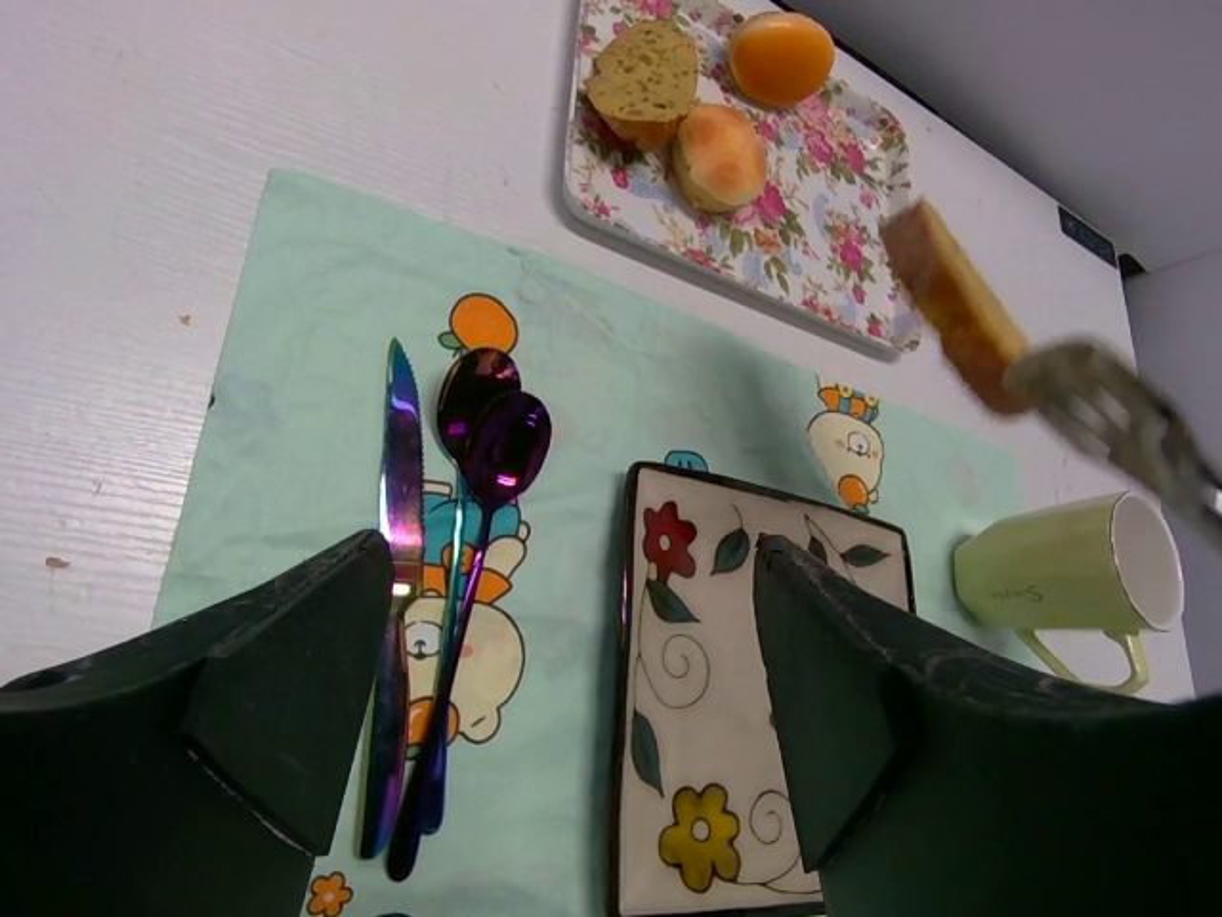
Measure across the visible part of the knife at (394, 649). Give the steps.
True size: about 20.4 cm
Endpoints: (383, 848), (410, 363)
Size in pixels = sqrt((410 - 383)^2 + (848 - 363)^2) = 486 px
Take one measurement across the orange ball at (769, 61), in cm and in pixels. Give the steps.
True size: about 6.7 cm
Endpoints: (735, 79), (827, 33)
Size in pixels = sqrt((827 - 735)^2 + (79 - 33)^2) = 103 px
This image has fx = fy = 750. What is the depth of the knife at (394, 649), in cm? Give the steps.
Distance from the camera = focal length * true size / size in pixels = 750 * 20.4 / 486 = 31.5 cm
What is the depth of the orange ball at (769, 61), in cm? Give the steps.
Distance from the camera = focal length * true size / size in pixels = 750 * 6.7 / 103 = 48.8 cm
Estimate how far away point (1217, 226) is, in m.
0.758
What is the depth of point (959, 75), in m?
0.653
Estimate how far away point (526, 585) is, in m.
0.350
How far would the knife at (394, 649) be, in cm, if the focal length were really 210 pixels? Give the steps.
Distance from the camera = focal length * true size / size in pixels = 210 * 20.4 / 486 = 8.8 cm
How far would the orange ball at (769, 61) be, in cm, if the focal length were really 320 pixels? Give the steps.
Distance from the camera = focal length * true size / size in pixels = 320 * 6.7 / 103 = 20.8 cm
